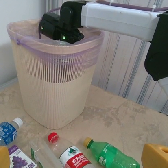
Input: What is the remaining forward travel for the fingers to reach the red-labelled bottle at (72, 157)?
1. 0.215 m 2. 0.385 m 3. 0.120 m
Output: 1
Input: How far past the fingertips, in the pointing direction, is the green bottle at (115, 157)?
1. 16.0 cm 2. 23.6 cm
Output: 2
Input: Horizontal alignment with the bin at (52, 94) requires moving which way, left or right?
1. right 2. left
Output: 2
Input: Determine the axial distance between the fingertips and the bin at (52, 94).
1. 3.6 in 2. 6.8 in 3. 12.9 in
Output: 3
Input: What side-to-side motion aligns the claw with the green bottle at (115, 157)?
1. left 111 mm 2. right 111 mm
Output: 2
